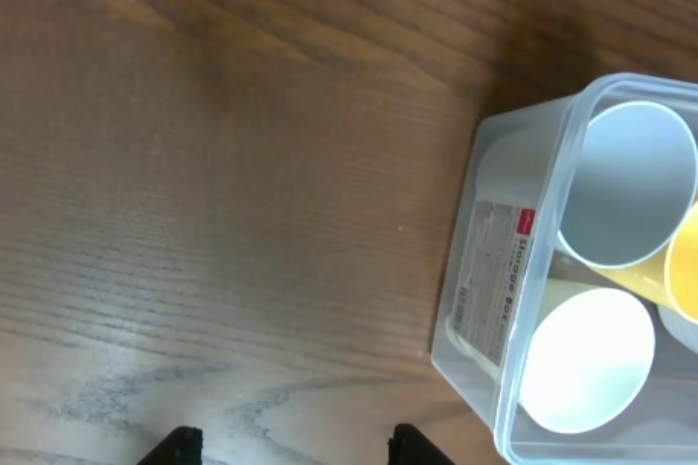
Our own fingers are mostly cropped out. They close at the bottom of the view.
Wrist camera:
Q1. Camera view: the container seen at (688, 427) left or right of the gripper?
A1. right

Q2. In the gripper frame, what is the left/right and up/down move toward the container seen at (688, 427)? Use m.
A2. right by 0.321 metres; down by 0.208 metres

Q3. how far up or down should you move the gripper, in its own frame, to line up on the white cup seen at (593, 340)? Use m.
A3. down by 0.064 metres

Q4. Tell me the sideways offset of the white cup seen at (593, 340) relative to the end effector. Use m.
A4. right by 0.153 metres

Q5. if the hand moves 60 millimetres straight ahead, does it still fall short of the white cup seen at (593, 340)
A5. yes

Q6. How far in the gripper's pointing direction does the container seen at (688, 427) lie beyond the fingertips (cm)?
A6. about 22.7 centimetres

